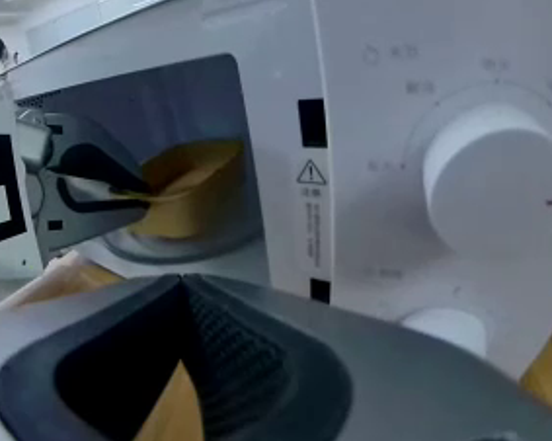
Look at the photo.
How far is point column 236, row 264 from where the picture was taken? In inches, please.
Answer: 9.9
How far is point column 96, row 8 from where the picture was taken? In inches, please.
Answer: 138.3
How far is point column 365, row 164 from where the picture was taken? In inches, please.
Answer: 3.7
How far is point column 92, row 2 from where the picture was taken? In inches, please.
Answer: 135.7
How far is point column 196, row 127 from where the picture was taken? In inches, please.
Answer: 17.3
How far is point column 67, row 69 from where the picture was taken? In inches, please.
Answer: 6.1
